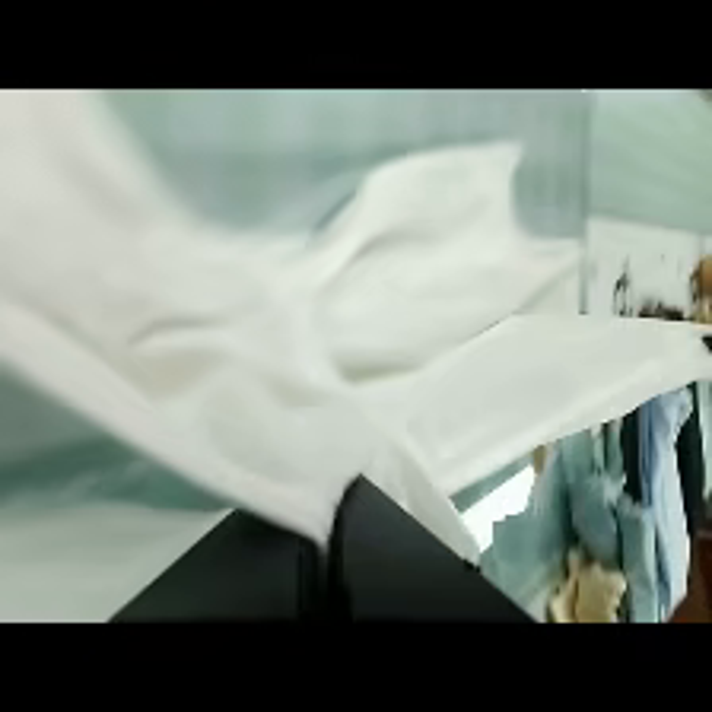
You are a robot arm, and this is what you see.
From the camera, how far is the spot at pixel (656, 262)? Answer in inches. 47.6 inches
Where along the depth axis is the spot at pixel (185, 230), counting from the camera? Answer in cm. 40.1 centimetres
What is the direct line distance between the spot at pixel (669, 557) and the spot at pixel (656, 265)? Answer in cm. 51.2 centimetres
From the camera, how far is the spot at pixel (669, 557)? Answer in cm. 89.4 centimetres
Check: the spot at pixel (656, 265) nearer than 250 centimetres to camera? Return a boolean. true
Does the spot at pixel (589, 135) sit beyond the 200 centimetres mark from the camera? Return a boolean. false
